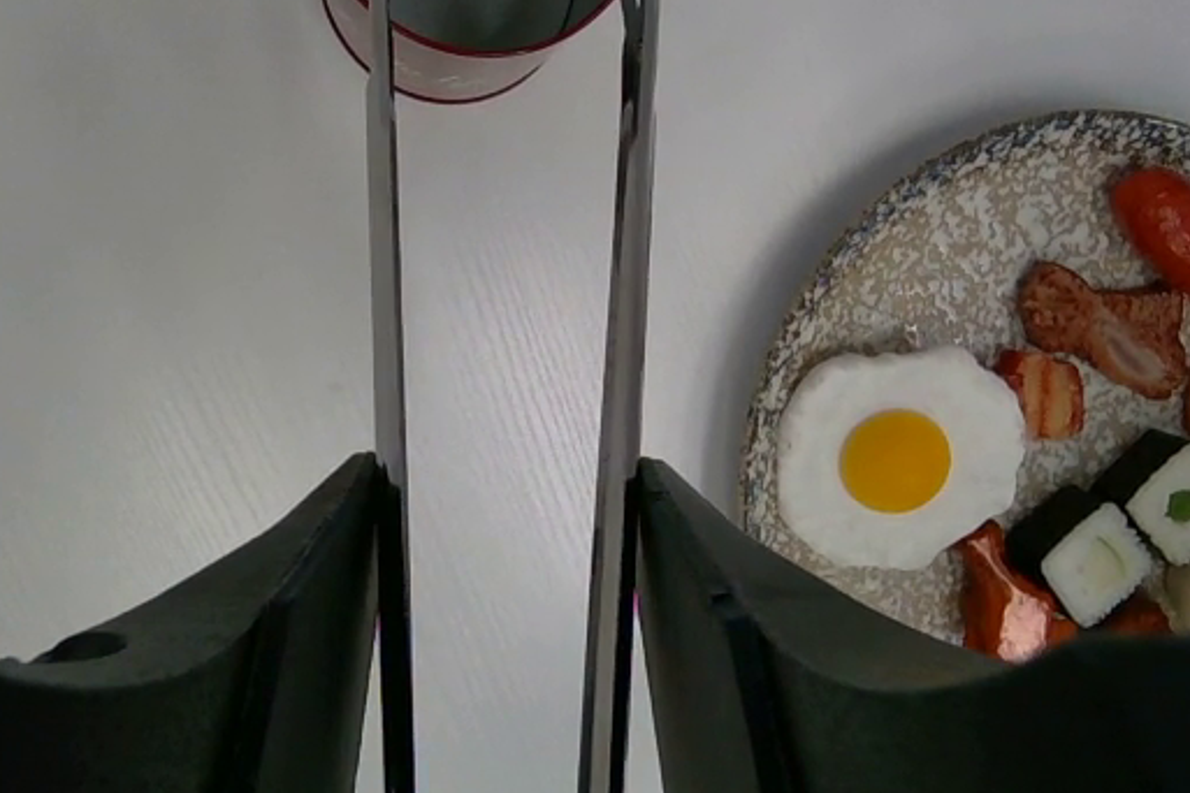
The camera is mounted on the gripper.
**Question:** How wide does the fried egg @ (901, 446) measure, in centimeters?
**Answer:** 9.0 centimeters.

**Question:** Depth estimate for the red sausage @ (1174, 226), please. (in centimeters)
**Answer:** 32.7 centimeters.

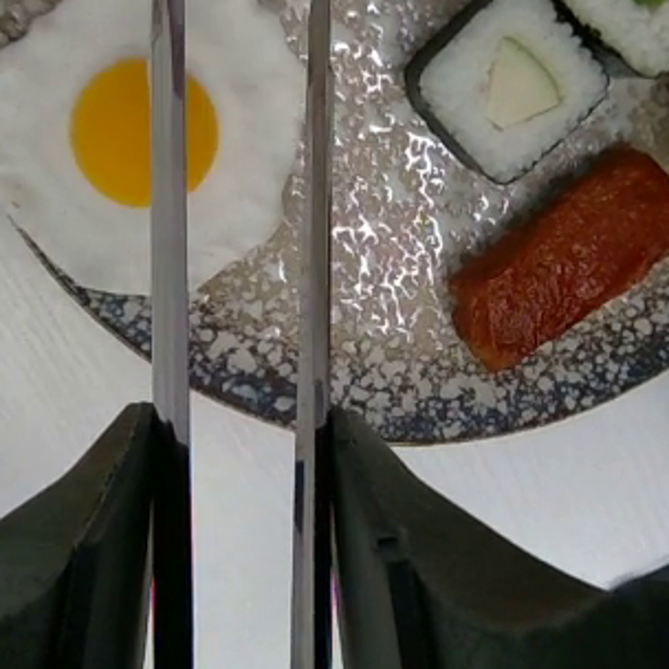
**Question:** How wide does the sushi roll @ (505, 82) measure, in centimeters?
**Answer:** 4.2 centimeters.

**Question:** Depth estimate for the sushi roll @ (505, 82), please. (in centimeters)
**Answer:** 22.1 centimeters.

